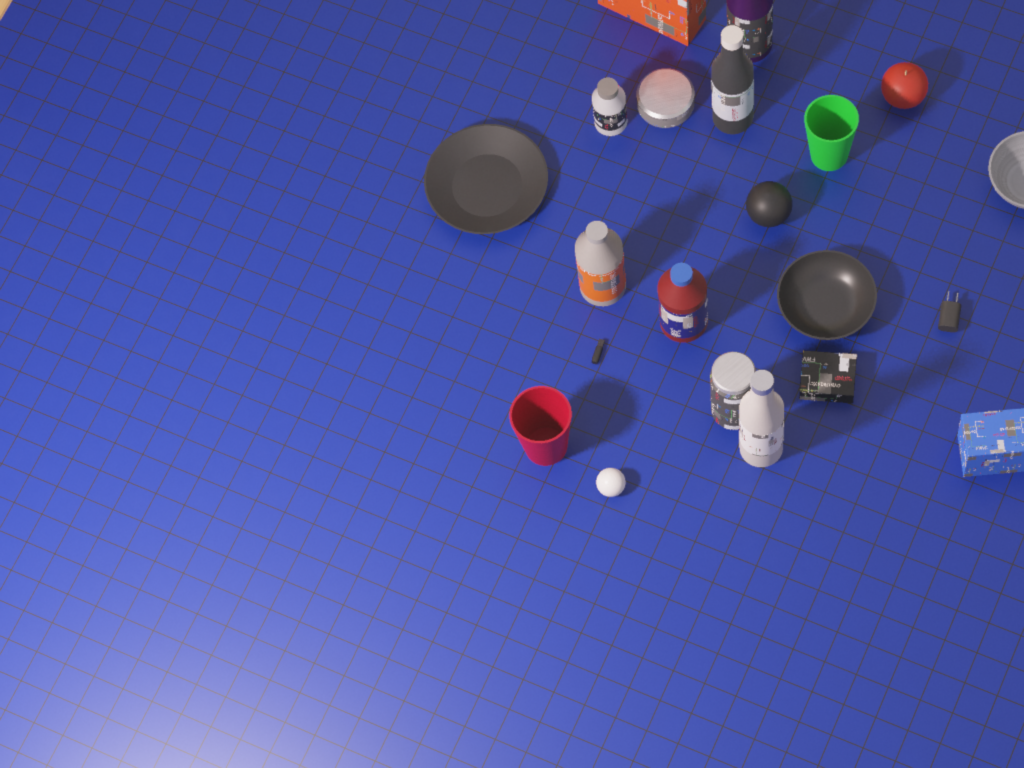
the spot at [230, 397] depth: 3.81 metres
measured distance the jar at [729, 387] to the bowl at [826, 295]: 0.27 metres
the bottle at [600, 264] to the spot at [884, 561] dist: 0.56 metres
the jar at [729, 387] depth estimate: 3.61 metres
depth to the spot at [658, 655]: 3.60 metres
